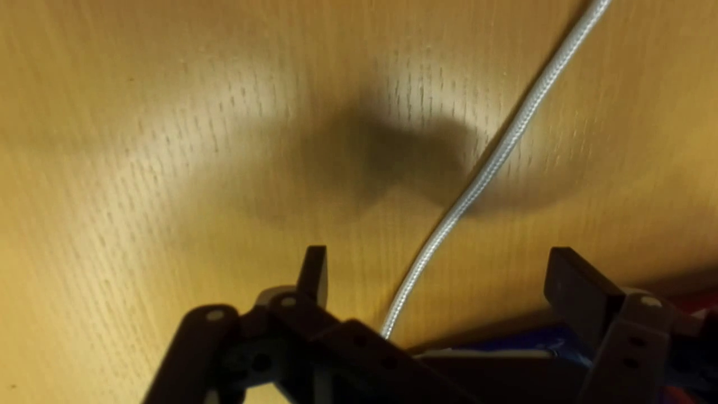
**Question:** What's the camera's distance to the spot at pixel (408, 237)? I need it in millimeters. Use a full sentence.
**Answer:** Looking through the camera, the spot at pixel (408, 237) is about 206 mm away.

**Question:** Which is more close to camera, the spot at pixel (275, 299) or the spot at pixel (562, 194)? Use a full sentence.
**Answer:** Between the spot at pixel (275, 299) and the spot at pixel (562, 194), the one that comes first in depth is the spot at pixel (275, 299).

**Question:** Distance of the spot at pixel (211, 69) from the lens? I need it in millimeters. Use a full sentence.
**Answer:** Along the camera's viewing axis, the spot at pixel (211, 69) is 167 mm out.

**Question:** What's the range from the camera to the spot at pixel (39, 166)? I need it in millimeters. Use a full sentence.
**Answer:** The spot at pixel (39, 166) is at a depth of 176 mm.

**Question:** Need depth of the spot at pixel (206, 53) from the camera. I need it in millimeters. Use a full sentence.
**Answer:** Along the camera's viewing axis, the spot at pixel (206, 53) is 164 mm out.

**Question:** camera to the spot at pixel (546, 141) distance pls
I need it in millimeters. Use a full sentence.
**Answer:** The spot at pixel (546, 141) is at a depth of 192 mm.

